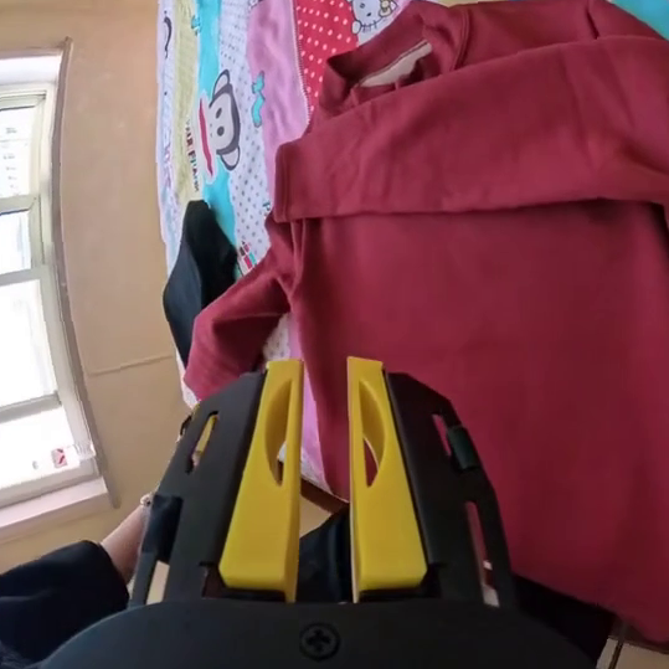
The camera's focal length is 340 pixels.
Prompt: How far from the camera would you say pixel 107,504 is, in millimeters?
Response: approximately 1023 mm

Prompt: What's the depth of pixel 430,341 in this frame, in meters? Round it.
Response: approximately 0.29 m

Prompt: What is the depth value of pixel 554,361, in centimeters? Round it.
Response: approximately 22 cm

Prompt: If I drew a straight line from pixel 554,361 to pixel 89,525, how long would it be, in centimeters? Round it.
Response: approximately 148 cm

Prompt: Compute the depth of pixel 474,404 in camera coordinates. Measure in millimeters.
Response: approximately 268 mm

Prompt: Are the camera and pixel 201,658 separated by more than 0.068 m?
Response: no

